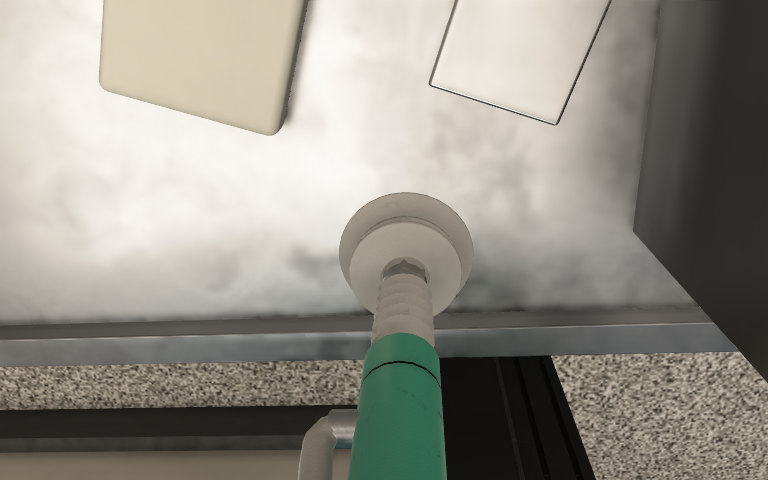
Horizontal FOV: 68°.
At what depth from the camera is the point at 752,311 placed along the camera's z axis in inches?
11.38

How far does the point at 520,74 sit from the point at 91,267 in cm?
38.6

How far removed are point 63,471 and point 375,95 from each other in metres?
1.556

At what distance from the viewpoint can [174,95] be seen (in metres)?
0.396

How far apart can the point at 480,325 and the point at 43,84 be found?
387mm

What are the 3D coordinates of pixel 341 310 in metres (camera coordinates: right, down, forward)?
(-0.037, 0.061, 0.495)

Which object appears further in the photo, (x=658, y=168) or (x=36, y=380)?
(x=36, y=380)

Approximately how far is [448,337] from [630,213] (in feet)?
0.573

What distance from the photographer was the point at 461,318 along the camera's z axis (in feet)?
1.579

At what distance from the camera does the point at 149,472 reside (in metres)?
1.488

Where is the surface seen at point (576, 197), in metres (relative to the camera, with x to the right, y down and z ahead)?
(0.150, -0.033, 0.443)

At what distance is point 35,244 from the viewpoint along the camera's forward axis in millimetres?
484

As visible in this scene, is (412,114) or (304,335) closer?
(412,114)

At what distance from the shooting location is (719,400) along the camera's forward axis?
1.544 meters

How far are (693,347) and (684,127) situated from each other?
0.663 feet

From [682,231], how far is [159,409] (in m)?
1.604

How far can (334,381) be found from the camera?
1581 millimetres

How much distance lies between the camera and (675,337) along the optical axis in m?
0.461

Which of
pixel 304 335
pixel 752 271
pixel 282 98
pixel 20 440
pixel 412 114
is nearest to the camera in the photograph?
pixel 752 271

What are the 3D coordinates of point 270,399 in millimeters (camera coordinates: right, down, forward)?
(-323, 453, 1617)

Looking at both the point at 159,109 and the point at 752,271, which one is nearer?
the point at 752,271

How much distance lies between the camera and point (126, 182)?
456 millimetres

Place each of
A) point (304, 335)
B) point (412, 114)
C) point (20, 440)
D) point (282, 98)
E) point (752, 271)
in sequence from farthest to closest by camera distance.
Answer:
point (20, 440), point (304, 335), point (412, 114), point (282, 98), point (752, 271)
